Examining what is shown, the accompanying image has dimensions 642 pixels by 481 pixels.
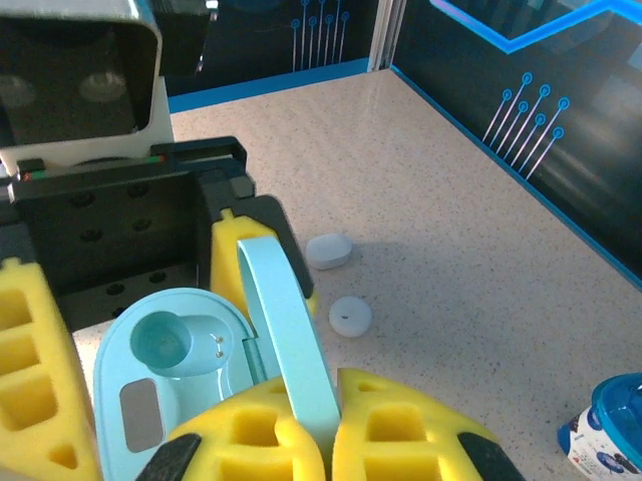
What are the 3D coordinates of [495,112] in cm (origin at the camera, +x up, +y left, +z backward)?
(23.2, -30.3, -68.5)

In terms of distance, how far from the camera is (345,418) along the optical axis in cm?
6.7

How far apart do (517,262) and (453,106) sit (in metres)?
0.370

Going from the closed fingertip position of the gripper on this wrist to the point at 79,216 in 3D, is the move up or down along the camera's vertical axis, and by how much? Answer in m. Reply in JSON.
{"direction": "up", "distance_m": 0.044}

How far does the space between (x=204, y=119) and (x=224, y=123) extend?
3.6 centimetres

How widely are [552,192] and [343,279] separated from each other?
397 mm

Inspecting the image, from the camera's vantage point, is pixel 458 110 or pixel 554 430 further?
pixel 458 110

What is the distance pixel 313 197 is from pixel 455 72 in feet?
1.297

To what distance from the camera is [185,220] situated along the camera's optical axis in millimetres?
150

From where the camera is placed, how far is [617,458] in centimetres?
33.0

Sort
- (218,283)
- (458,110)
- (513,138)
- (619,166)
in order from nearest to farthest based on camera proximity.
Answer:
1. (218,283)
2. (619,166)
3. (513,138)
4. (458,110)

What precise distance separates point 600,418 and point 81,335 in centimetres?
50.9

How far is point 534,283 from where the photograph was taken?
0.521 metres

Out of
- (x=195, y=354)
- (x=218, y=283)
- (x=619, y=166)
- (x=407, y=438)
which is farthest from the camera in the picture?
(x=619, y=166)

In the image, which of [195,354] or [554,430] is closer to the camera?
[195,354]

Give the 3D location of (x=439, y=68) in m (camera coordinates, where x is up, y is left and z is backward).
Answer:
(0.345, -0.230, -0.765)

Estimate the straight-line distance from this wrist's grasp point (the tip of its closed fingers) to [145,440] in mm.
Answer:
45

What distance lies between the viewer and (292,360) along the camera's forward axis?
0.226 ft

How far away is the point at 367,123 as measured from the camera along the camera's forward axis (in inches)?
28.00

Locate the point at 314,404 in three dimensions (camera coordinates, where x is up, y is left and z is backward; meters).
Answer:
(-0.028, 0.001, -0.068)

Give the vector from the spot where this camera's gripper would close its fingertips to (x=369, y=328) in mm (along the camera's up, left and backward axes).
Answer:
(-63, -54, -368)

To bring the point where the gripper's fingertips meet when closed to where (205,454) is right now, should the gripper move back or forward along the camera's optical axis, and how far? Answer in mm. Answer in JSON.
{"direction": "back", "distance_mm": 36}

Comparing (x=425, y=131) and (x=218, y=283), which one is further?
(x=425, y=131)

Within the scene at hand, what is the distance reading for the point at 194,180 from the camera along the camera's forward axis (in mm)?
141

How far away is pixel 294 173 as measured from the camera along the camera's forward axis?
0.612 m

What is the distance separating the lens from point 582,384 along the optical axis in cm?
44.0

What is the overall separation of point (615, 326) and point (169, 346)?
0.568 meters
